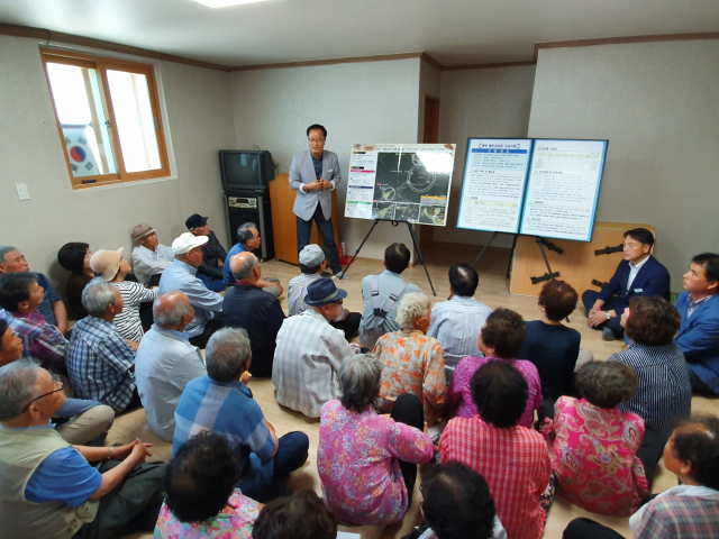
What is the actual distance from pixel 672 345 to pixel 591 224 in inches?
81.7

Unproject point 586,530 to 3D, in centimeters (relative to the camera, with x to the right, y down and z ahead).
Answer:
(81, 93, 140)

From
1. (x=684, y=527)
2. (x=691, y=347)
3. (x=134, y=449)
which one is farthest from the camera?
(x=691, y=347)

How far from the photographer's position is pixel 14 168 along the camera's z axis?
322cm

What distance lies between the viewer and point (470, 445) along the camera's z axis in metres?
1.38

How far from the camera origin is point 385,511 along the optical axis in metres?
1.52

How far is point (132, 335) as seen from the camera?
108 inches

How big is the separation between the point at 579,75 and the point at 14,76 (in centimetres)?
495

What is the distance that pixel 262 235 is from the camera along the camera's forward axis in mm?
5219

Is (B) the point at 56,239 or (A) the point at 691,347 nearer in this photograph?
(A) the point at 691,347

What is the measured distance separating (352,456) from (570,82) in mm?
4086

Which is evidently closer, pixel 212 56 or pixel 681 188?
pixel 681 188

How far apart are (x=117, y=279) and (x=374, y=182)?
8.91ft

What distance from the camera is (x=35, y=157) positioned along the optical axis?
3.36 meters

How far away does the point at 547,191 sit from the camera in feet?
12.4

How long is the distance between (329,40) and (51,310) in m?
3.39

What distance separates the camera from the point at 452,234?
611cm

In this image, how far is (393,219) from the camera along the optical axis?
4355 millimetres

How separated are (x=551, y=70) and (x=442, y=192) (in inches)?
62.0

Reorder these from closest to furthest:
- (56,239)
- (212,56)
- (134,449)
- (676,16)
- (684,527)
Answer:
(684,527), (134,449), (676,16), (56,239), (212,56)

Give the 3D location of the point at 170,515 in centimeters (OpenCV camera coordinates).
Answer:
(-56, 73, 117)

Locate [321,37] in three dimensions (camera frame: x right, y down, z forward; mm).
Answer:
(-354, -2180, 3713)

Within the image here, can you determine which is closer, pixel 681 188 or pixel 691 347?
pixel 691 347
